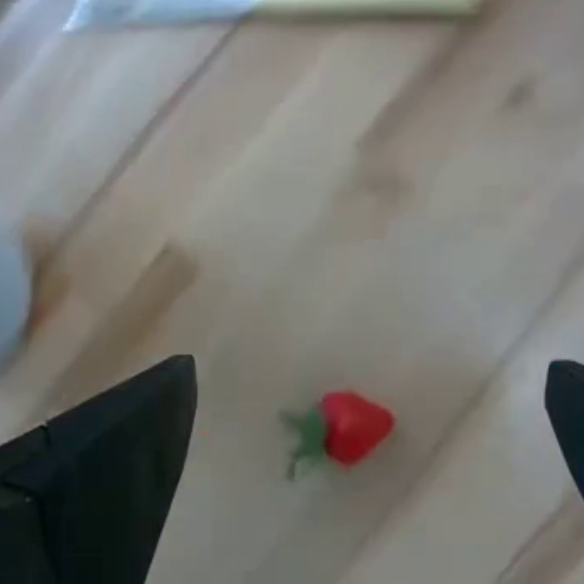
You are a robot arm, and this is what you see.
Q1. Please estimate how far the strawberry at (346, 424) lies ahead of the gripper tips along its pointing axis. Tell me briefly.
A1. Approx. 0.099 m.

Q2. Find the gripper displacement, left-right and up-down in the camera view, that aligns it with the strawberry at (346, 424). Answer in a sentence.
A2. Translate 0.001 m to the left and 0.077 m down.

